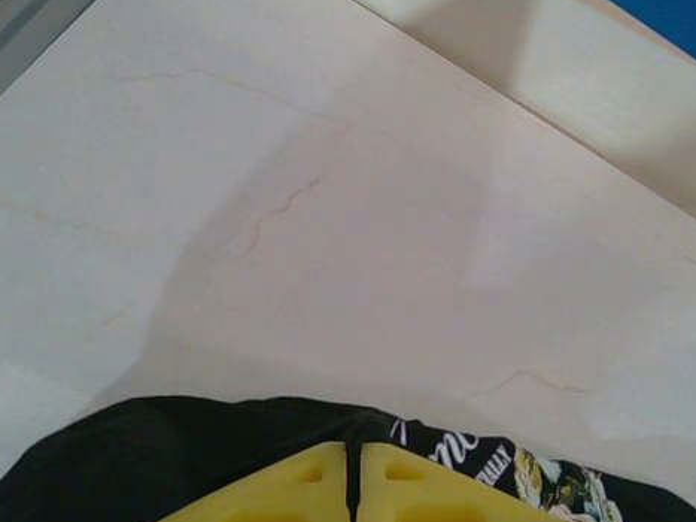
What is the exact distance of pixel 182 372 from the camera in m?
0.33

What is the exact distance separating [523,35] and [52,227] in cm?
44.1

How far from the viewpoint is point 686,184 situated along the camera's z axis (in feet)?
2.10

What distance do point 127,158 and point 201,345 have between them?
0.437 ft

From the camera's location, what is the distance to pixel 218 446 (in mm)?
298

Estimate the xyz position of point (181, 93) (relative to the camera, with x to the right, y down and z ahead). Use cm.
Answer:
(-12.0, -12.1, 42.0)

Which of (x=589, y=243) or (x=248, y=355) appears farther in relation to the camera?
(x=589, y=243)

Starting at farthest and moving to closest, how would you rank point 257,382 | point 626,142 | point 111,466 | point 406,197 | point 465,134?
point 626,142 → point 465,134 → point 406,197 → point 257,382 → point 111,466

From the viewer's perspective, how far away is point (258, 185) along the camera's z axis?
0.41m

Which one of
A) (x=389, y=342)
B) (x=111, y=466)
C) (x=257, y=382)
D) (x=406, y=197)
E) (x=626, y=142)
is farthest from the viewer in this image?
(x=626, y=142)

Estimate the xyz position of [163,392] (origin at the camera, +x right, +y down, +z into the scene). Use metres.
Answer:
(-0.102, 0.073, 0.324)

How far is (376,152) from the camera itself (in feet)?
1.57

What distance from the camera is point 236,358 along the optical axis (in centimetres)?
35.1

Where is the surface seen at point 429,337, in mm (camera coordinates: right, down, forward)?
(59, 55, 420)

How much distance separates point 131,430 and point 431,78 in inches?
16.32

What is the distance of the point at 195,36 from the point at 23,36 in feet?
0.39

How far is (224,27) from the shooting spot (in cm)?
46.7

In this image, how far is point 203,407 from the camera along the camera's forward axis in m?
0.31

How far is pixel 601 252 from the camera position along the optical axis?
549mm

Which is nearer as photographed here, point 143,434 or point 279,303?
point 143,434

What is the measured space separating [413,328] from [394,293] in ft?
0.10

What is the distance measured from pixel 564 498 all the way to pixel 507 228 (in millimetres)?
221

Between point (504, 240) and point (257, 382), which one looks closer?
point (257, 382)
